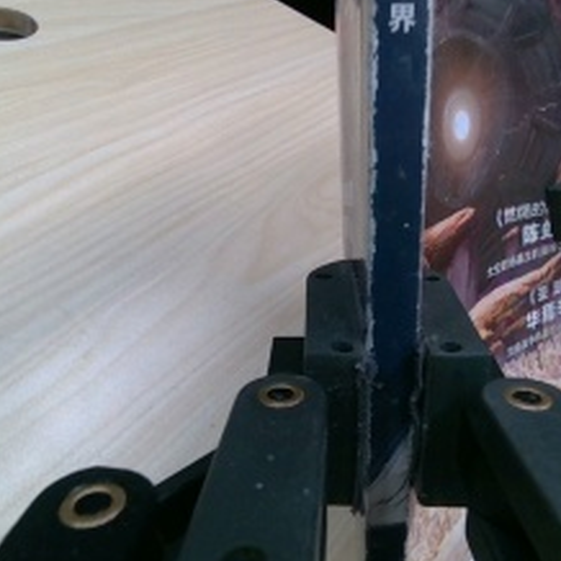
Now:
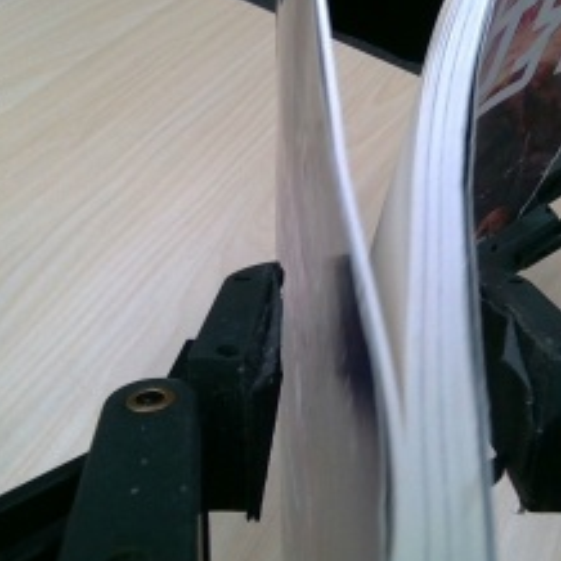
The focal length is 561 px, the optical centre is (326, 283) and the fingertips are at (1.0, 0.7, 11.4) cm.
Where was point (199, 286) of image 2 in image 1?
[234, 247]
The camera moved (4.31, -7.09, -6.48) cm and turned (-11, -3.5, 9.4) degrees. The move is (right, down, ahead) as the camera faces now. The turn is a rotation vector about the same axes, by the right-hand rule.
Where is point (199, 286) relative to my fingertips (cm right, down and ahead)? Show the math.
Match in image 1: (234, 247)
Lens distortion: small
Corrected for the turn = (234, 247) rotated by (11, 3.5, -9.4) degrees = (253, 151)
Disparity in y = 151 - 286 = -135 px
Pixels from centre = 151 - 283 = -132 px
Depth = (focal length × move down - pixels from centre × move ahead) / disparity = (561 × (-7.09) - (-132) × (-6.48)) / (-135) = (-3977.49 - 855.36) / (-135) = -4832.85 / (-135) = 35.8 cm
Right of the camera = (x - centre x) × depth / focal length = (199 - 326) × 35.8 / 561 = -8.1 cm
Down from the camera = (y - centre y) × depth / focal length = (286 - 283) × 35.8 / 561 = 0.2 cm
From the fingertips = (right, down, depth) - fingertips = (-8.1, 0.2, 35.8) - (1.0, 0.7, 11.4) = (-9.1, -0.5, 24.4) cm
Between the fingers? no
